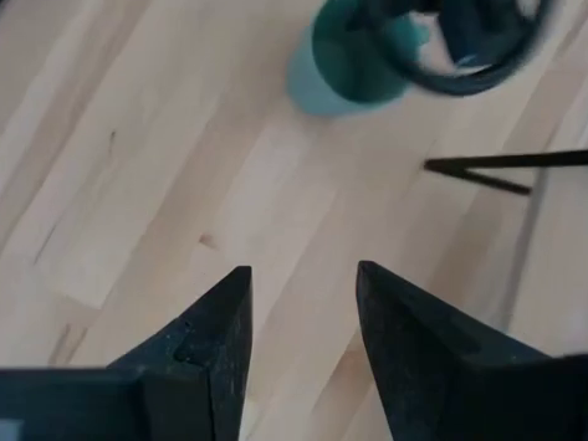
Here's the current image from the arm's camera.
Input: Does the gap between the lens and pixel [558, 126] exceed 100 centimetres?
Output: nope
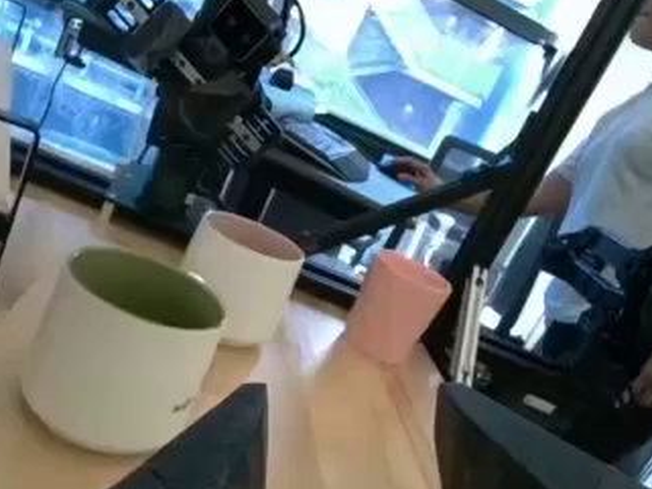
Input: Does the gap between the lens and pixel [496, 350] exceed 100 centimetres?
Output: nope
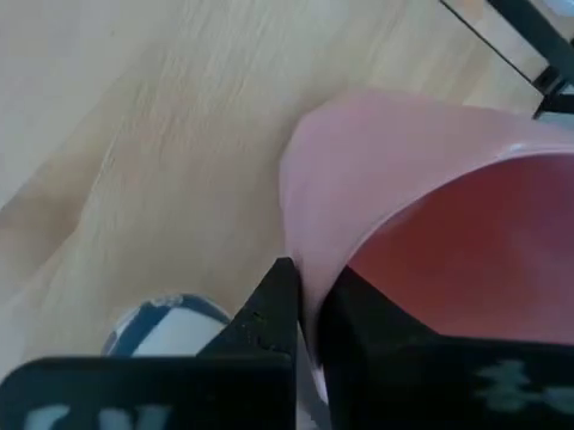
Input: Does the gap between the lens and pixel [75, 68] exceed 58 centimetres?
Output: nope
